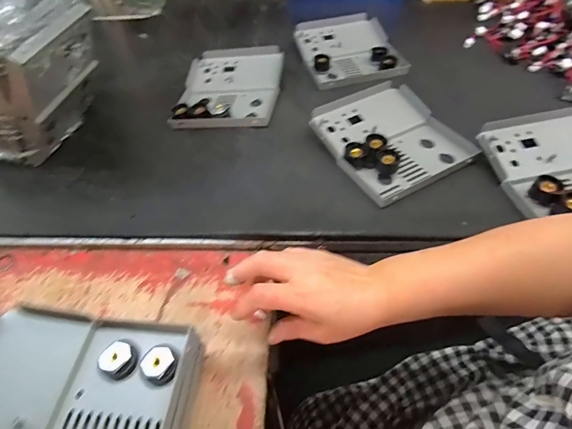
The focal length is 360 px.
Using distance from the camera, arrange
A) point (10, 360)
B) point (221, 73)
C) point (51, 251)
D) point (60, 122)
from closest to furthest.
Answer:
point (10, 360) → point (51, 251) → point (60, 122) → point (221, 73)

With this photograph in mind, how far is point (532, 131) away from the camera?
0.456m

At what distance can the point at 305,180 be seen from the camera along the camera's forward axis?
18.72 inches

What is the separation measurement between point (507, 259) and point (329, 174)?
0.253 metres

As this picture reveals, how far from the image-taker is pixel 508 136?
0.456m

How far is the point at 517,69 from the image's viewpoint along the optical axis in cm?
59.9

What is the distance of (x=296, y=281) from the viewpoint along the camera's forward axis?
280 millimetres

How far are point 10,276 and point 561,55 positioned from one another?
0.856 metres

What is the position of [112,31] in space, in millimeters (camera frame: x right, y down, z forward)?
(-419, -441, 860)

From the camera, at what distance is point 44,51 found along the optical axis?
42.9 centimetres

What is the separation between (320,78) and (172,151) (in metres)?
0.275

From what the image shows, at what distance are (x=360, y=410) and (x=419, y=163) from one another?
30.6cm

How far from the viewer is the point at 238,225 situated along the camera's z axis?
1.412 feet

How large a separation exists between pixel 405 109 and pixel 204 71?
0.346 meters

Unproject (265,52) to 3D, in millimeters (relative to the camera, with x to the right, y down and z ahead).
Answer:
(-36, -277, 608)

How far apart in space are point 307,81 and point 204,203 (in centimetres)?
28.9

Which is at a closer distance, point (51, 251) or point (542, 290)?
point (542, 290)

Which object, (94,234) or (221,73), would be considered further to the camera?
(221,73)

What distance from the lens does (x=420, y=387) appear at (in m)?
0.420

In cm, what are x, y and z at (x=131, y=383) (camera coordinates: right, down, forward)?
(-12.0, 13.1, 27.5)

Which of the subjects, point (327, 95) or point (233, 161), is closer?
point (233, 161)

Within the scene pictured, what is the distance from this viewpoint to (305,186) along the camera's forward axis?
47.3cm

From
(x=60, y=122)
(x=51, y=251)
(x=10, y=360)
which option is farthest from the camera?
(x=60, y=122)
